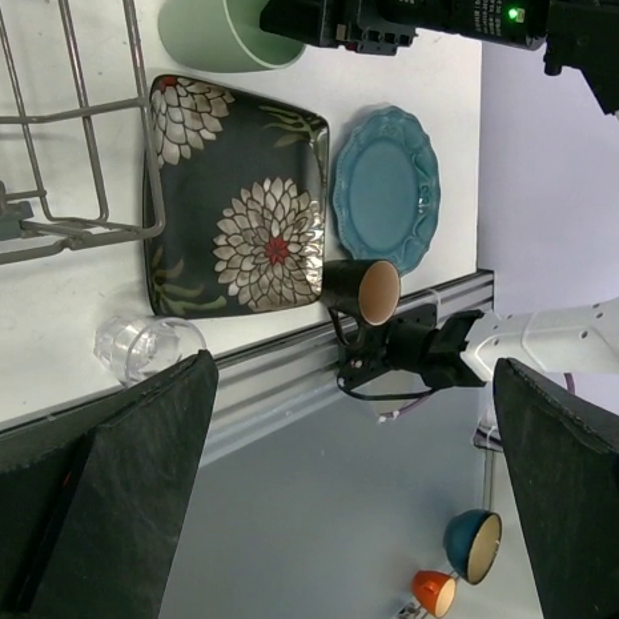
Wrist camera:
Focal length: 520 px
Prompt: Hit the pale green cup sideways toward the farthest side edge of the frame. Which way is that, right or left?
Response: right

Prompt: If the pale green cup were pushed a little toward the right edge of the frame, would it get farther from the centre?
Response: no

